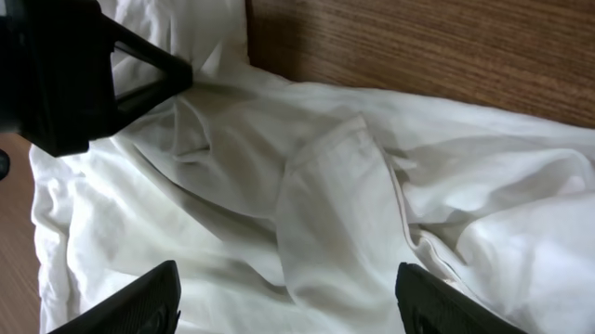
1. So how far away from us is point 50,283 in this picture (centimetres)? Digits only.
29.1
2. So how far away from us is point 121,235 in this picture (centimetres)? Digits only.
26.3
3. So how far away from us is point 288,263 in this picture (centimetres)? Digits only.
16.6
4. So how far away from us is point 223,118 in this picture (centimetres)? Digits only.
19.4
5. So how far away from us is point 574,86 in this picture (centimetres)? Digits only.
13.0
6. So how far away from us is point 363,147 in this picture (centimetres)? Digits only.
15.9
